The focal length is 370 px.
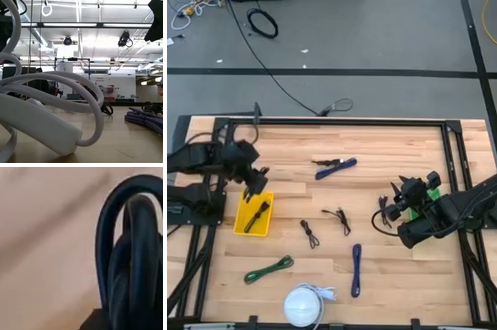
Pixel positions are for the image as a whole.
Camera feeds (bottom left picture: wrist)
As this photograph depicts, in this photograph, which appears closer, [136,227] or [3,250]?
[136,227]

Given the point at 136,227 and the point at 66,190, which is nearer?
the point at 136,227

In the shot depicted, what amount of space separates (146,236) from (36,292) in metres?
0.167

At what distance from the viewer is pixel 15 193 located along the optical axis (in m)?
0.248

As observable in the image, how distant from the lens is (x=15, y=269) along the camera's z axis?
24.2 cm

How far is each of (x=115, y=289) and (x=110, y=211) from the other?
26 millimetres

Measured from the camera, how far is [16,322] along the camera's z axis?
0.784ft

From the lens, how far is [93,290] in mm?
251

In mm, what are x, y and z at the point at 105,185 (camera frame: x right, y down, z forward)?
(17, -45, 261)

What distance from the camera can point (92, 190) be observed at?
258 mm

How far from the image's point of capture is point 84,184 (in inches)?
10.15

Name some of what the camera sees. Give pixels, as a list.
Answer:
- coiled black cable (138, 262)

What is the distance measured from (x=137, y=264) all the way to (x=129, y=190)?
0.089ft

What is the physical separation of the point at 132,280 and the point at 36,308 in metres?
0.164

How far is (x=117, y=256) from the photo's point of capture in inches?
3.73

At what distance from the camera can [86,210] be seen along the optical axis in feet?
0.840

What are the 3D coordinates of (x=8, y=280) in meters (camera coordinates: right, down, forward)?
(-0.048, 0.021, 0.241)
